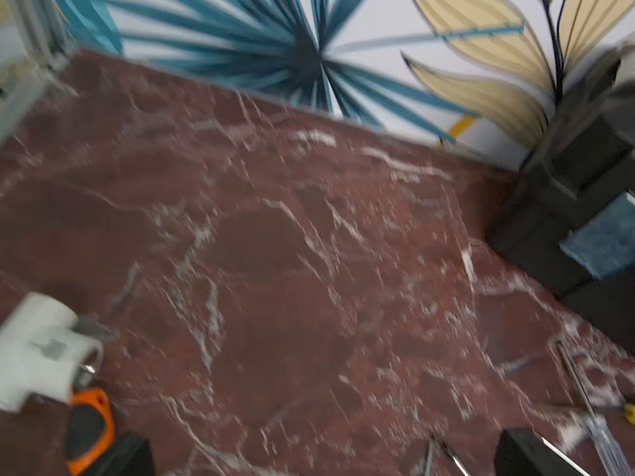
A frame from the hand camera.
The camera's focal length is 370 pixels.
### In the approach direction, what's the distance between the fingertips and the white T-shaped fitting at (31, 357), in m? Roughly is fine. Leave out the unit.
0.11

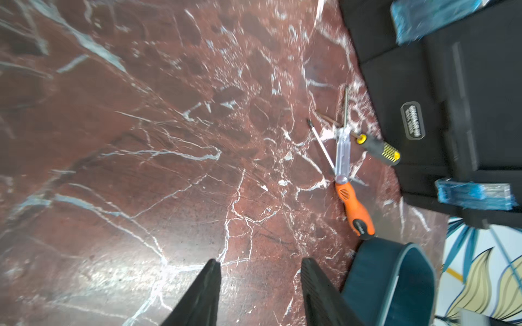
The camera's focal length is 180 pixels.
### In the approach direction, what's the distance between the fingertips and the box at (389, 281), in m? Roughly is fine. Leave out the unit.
0.09

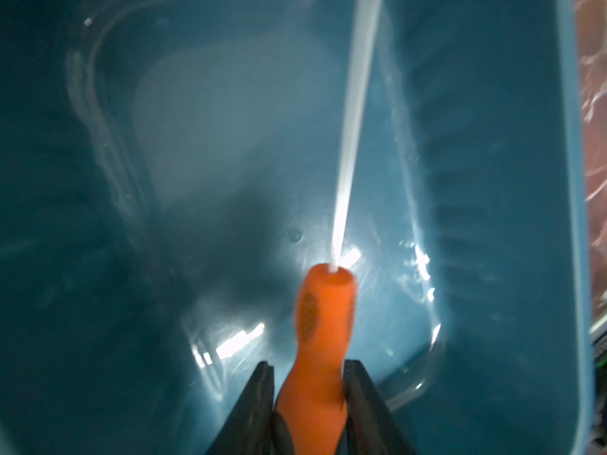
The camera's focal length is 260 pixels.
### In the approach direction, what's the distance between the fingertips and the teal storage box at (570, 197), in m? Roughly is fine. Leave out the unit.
0.01

